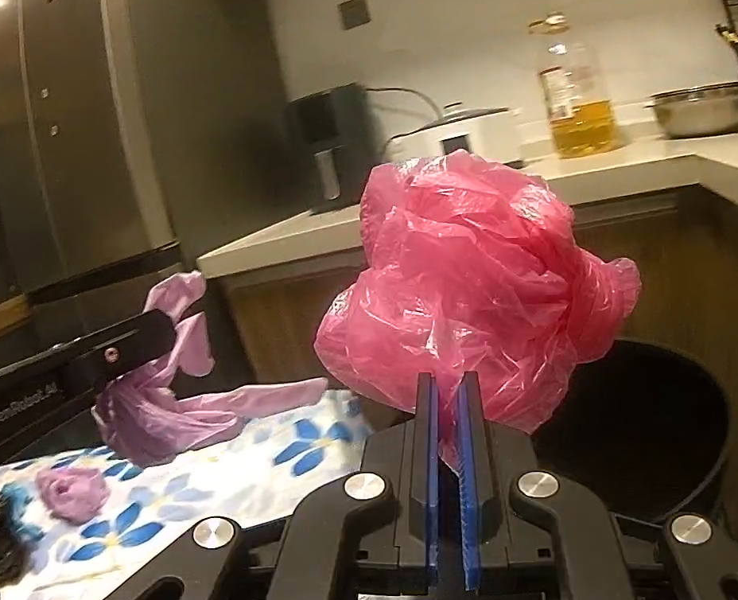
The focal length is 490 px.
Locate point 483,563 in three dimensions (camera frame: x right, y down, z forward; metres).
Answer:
(0.017, 0.043, 0.070)

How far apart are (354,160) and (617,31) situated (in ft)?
2.539

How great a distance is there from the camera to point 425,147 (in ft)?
3.327

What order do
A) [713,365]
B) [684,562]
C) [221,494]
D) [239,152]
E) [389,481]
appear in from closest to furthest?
[684,562]
[389,481]
[221,494]
[713,365]
[239,152]

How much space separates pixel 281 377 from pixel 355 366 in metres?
0.951

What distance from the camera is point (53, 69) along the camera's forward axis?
0.870 m

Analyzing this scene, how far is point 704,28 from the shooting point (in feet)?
3.015

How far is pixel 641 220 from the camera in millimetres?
687

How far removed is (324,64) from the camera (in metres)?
1.342

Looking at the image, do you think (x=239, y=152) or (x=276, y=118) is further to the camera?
(x=276, y=118)

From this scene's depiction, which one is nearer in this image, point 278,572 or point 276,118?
point 278,572

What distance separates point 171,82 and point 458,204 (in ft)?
3.421

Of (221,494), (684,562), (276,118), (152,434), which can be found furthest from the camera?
(276,118)

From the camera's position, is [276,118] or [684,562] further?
[276,118]

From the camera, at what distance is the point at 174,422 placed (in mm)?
170

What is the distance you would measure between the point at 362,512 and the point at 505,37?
52.39 inches

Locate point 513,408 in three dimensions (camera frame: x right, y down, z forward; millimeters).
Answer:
(40, 31, 133)

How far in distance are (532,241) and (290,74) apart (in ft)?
4.760

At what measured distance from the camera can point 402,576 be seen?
2.90 inches

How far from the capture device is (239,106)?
3.910 feet

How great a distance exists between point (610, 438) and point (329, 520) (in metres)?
0.346

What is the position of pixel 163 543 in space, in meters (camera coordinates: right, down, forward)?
(-0.182, 0.206, 0.358)

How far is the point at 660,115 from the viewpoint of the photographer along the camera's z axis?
92.2 cm
